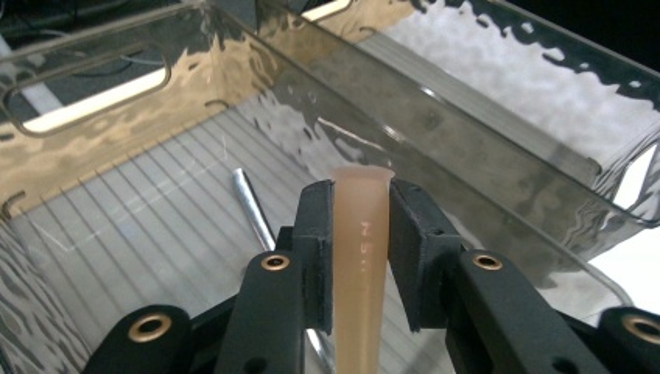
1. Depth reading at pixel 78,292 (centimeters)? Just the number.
16.7
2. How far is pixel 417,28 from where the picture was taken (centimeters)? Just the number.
32.1
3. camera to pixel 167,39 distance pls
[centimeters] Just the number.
20.3
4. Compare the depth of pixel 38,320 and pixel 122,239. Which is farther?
pixel 122,239
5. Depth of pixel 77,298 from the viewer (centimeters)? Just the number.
16.5
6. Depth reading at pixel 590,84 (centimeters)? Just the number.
25.2
